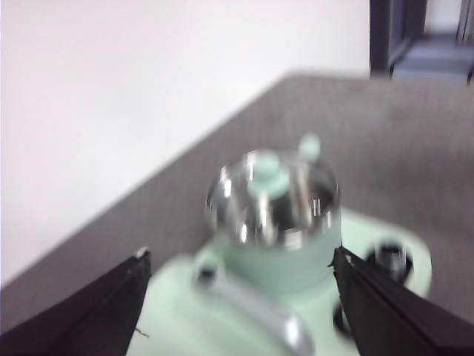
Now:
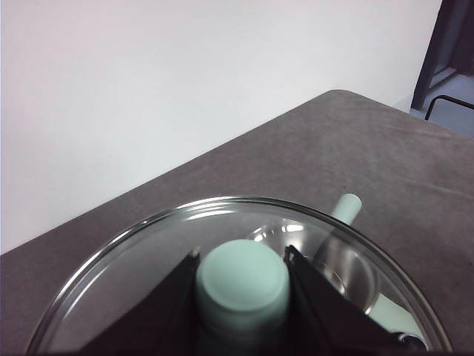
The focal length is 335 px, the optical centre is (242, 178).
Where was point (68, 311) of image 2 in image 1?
moved
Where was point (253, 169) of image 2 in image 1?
[224, 155]
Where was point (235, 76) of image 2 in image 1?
[187, 74]
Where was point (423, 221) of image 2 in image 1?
[387, 157]
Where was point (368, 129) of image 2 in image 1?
[325, 97]
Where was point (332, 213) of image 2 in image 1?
[291, 157]
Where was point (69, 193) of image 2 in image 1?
[50, 210]
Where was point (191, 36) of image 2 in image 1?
[134, 42]
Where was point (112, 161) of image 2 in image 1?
[86, 173]
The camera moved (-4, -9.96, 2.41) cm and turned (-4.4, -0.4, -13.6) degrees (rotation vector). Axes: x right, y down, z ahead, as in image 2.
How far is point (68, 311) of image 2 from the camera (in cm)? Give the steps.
Same point in image 1: it moved, so can't triangulate
Estimated depth: about 14.1 cm
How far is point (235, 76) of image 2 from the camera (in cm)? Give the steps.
Same point in image 1: (187, 74)
Lens distortion: small
Without the rotation = (187, 74) rotated by (4.4, 0.4, 13.6) degrees = (218, 35)
Shift in y = 35 - 76 = -41 px
Pixels from centre = 35 - 178 = -143 px
Depth = (focal length * move down - pixels from centre * move ahead) / shift = (335 * (-9.96) - (-143) * 2.41) / (-41) = (-3336.6 - (-344.63)) / (-41) = -2991.97 / (-41) = 73.0 cm
